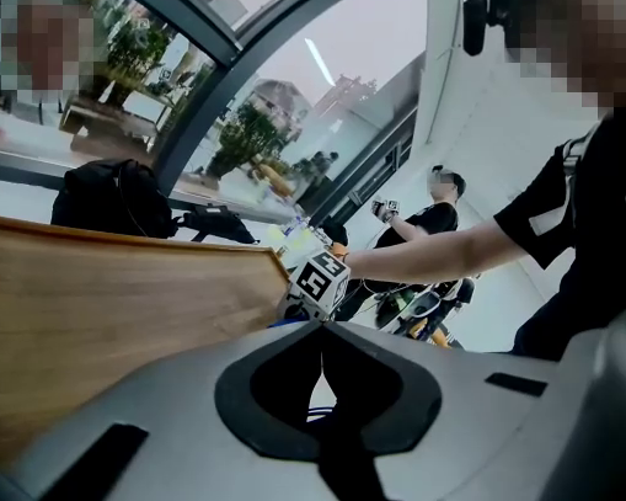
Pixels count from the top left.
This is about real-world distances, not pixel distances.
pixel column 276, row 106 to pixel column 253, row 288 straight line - 88.8 cm
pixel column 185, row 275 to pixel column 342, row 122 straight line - 143.0 cm
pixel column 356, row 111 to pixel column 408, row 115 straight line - 87.2 cm
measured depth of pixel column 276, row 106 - 77.3 cm
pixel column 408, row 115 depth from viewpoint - 154.3 cm
